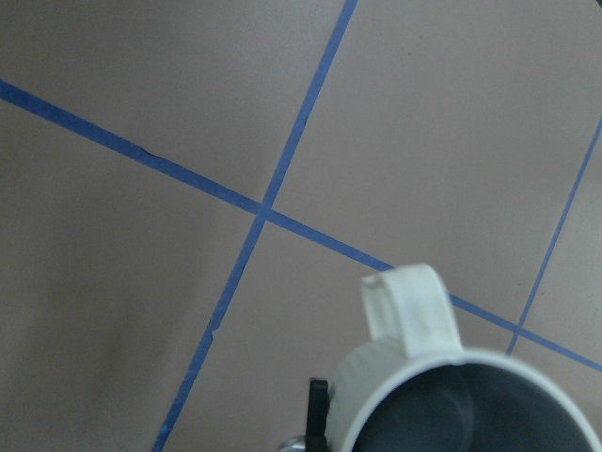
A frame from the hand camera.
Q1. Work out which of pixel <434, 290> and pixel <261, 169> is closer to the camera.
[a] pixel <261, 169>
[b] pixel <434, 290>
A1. b

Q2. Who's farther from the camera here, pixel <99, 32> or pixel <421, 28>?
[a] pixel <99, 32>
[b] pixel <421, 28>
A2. b

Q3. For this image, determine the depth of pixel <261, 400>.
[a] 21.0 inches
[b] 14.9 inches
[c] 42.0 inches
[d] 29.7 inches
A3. b

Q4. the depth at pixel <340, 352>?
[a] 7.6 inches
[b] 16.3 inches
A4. b

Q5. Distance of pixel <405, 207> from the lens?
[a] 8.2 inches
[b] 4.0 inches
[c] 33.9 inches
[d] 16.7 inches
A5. d

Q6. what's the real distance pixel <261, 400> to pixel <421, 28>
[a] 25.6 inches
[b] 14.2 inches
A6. b

